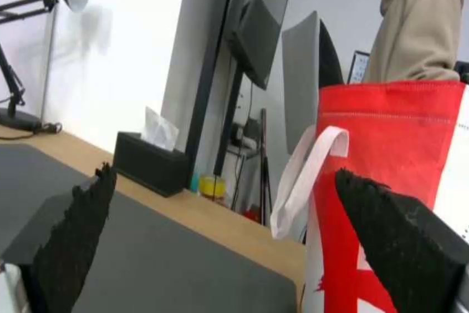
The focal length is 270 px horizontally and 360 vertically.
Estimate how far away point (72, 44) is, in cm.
105.7
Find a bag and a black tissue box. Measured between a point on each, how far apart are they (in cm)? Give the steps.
Bag: at (399, 135), depth ≈ 23.8 cm
Black tissue box: at (152, 166), depth ≈ 79.0 cm
Gap in the image plane ≈ 33.3 cm
Depth gap = 79.0 − 23.8 = 55.2 cm
Distance = √(gap in the image plane² + depth gap²) = √(33.3² + 55.2²) = 64.5 cm
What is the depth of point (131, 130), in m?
0.999
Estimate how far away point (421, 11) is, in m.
0.913
